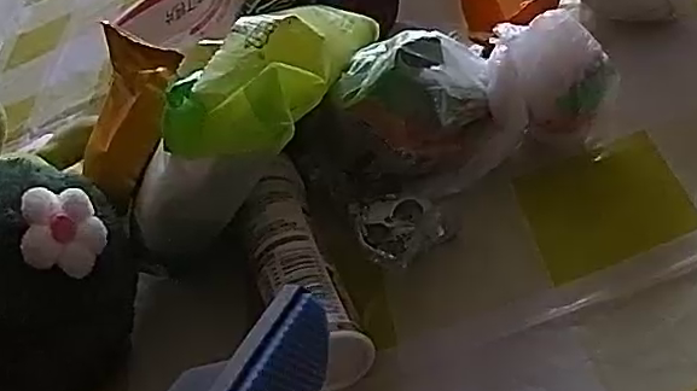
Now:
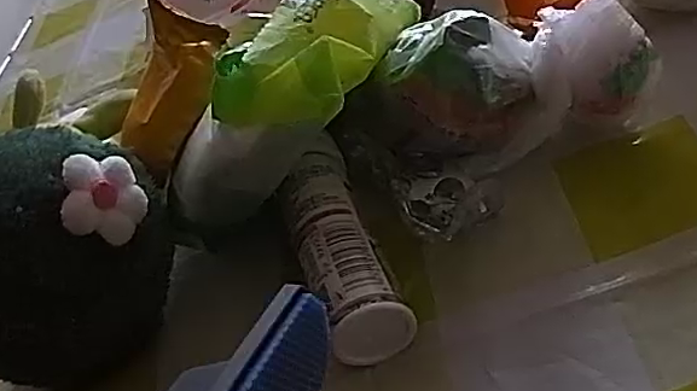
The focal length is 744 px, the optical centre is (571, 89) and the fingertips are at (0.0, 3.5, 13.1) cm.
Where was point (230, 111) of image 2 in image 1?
[181, 143]
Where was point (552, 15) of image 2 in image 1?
[508, 31]
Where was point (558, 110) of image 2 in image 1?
[515, 129]
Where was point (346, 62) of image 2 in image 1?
[296, 88]
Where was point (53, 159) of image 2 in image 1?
[13, 193]
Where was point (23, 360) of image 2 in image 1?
out of view
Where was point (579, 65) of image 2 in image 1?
[534, 84]
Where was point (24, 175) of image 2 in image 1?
out of view
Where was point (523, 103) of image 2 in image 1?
[480, 123]
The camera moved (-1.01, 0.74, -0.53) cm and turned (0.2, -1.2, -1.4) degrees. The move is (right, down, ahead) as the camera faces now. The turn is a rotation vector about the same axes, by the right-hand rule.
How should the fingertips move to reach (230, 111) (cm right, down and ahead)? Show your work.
In image 1: (181, 143)
Lens distortion: too large to triangulate
Depth by eye ≈ 21.5 cm
Right of the camera ≈ -10.7 cm
Down from the camera ≈ 0.7 cm
Offset = (right, down, depth) − fingertips = (-10.7, 0.7, 21.5) − (0.0, 3.5, 13.1) = (-10.7, -2.8, 8.4) cm
Between the fingers? no
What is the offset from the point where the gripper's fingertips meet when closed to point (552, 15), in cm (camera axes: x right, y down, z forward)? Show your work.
In image 1: (508, 31)
Lens distortion: small
Corrected for the turn = (508, 31) rotated by (-0.2, 1.2, 1.4) degrees = (525, 32)
Shift in x = 525 − 552 = -27 px
Pixels from centre = 525 − 571 = -46 px
Depth = (focal length × move right − pixels from centre × move ahead) / shift = (744 × (-1.01) − (-46) × (-0.53)) / (-27) = (-751.44 − 24.38) / (-27) = -775.82 / (-27) = 28.7 cm
Right of the camera = (x − centre x) × depth / focal length = (552 − 571) × 28.7 / 744 = -0.7 cm
Down from the camera = (y − centre y) × depth / focal length = (15 − 89) × 28.7 / 744 = -2.9 cm
Offset = (right, down, depth) − fingertips = (-0.7, -2.9, 28.7) − (0.0, 3.5, 13.1) = (-0.7, -6.4, 15.6) cm
Between the fingers? no
